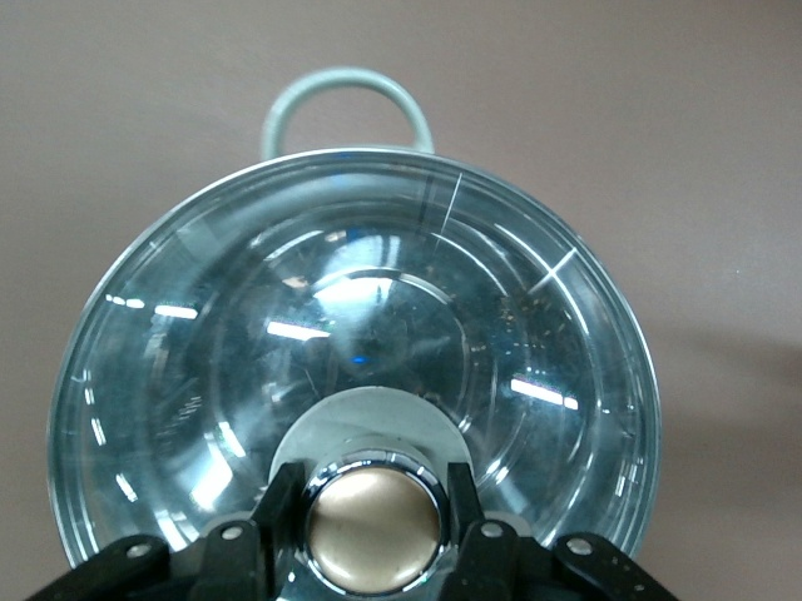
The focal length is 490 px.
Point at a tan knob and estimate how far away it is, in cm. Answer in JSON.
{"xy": [374, 520], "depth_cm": 14.1}
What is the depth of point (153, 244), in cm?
18.5
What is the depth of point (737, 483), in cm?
38.0
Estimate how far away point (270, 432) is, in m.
0.220
